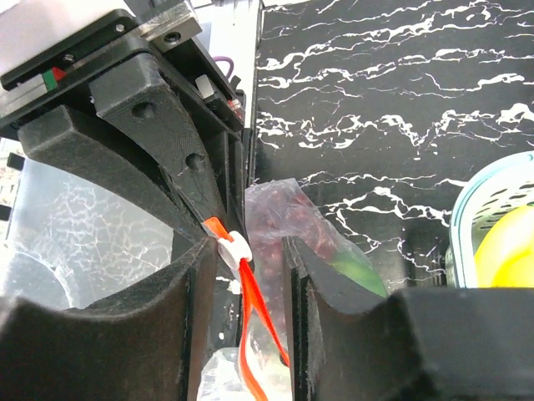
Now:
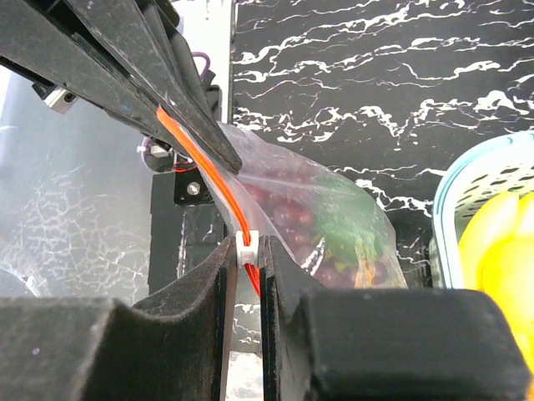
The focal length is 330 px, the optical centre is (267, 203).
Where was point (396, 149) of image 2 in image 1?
[416, 158]
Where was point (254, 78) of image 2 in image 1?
[277, 84]
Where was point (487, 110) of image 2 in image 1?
[510, 123]
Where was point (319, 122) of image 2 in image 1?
[340, 129]
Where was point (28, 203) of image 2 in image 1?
[58, 197]
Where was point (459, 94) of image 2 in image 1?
[481, 106]
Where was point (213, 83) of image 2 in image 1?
[238, 87]
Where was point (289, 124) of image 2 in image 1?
[310, 130]
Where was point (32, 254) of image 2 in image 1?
[61, 245]
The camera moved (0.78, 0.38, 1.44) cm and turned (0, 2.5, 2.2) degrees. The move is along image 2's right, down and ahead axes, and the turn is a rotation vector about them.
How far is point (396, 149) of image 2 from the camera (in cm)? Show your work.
Match in image 1: (416, 158)
Lens distortion: small
With the camera's turn undone = (416, 158) rotated by (0, -2.5, -2.2) degrees = (397, 154)
Shift in y = 154 − 149 = 5 px, too small to triangulate
Estimated depth ≈ 43.2 cm
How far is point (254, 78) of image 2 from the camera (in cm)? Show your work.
Match in image 1: (277, 84)
Lens distortion: small
With the camera's turn undone = (277, 84) rotated by (0, -2.5, -2.2) degrees = (258, 84)
Shift in y = 84 − 78 = 6 px, too small to triangulate
Estimated depth ≈ 52.3 cm
